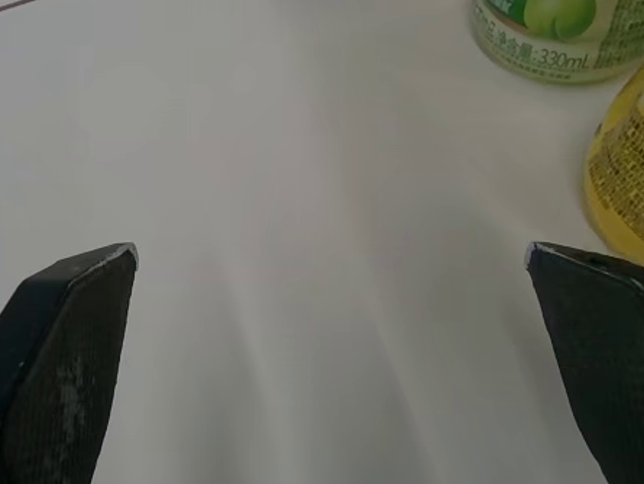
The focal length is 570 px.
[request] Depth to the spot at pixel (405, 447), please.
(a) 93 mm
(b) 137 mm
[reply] b
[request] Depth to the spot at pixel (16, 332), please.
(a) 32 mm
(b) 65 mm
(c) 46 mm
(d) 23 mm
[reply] b
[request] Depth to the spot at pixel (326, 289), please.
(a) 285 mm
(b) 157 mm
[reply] b
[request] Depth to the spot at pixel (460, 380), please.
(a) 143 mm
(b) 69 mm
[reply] a
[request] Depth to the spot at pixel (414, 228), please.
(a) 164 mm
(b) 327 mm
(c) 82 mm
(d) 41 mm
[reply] a
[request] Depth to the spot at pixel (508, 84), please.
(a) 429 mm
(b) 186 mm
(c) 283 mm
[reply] b
